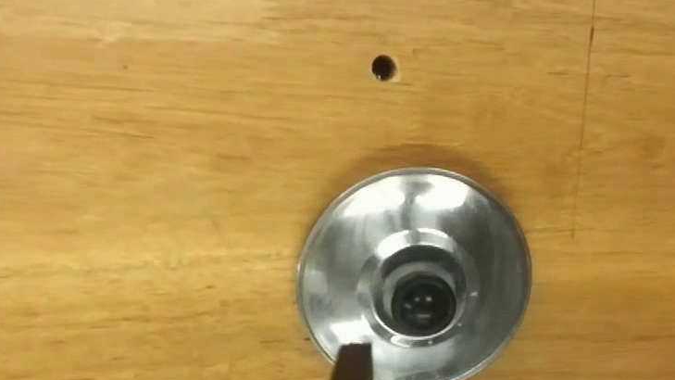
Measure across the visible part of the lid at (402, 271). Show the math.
Physical size: about 9.3 cm
Edges: (316, 222), (513, 334)
Size in pixels = sqrt((513 - 316)^2 + (334 - 222)^2) = 227 px
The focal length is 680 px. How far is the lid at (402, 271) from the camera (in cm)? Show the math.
Distance from the camera = focal length * physical size / size in pixels = 680 * 9.3 / 227 = 27.9 cm
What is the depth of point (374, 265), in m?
0.259
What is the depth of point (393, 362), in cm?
27.6
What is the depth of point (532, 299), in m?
0.292
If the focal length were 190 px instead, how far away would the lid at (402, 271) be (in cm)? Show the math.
Distance from the camera = focal length * physical size / size in pixels = 190 * 9.3 / 227 = 7.8 cm
